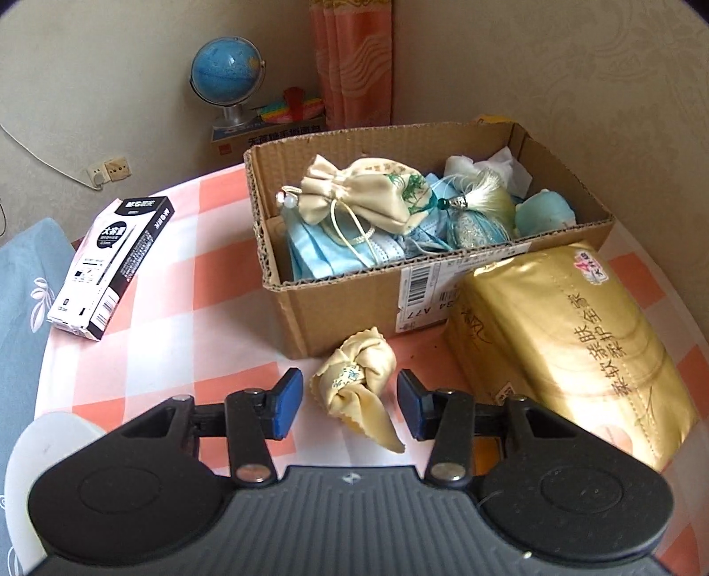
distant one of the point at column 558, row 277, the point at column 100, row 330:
The point at column 100, row 330
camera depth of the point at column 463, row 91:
18.2 in
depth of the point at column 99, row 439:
2.3 in
